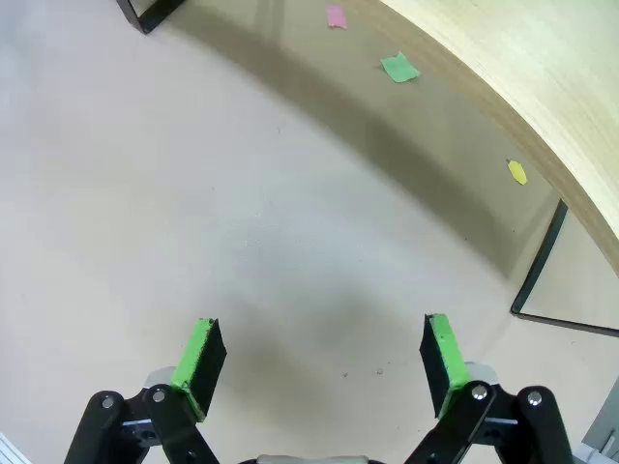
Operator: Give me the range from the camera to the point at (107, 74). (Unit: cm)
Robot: 23.7 centimetres.
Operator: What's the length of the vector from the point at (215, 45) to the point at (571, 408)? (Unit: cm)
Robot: 49.2 centimetres.
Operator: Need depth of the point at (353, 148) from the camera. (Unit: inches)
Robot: 9.9 inches.
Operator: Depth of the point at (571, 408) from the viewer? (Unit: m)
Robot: 0.261 metres.
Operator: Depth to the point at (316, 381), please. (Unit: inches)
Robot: 9.4 inches.
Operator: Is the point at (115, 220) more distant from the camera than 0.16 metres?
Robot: Yes.
